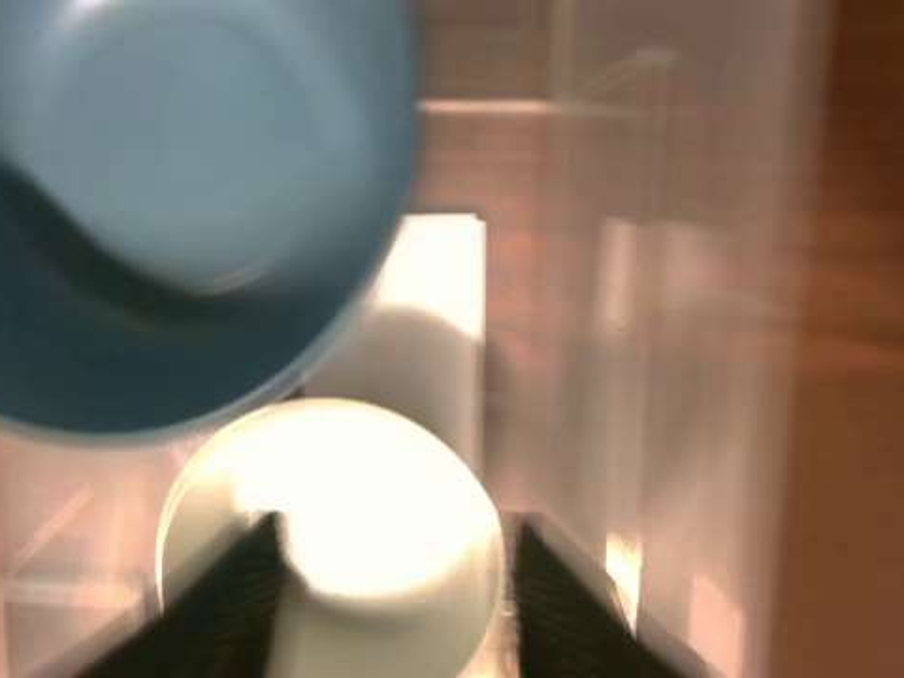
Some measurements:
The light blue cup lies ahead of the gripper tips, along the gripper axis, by 17.2 cm.
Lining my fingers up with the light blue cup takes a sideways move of 11.3 cm to the left.
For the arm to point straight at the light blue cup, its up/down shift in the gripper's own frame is 3.1 cm up.
